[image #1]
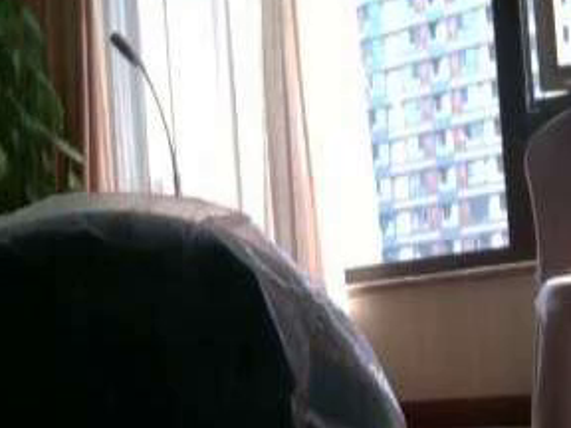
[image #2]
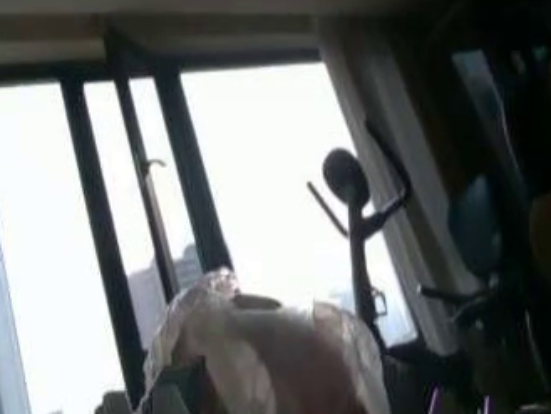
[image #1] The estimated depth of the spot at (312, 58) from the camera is 2.84m.
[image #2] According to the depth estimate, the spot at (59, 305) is 2.64m from the camera.
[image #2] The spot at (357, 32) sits 4.10m from the camera.
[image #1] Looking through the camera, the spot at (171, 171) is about 3.17m away.
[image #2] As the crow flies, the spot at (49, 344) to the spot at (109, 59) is 1.16m.
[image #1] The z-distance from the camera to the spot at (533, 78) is 2.58m.
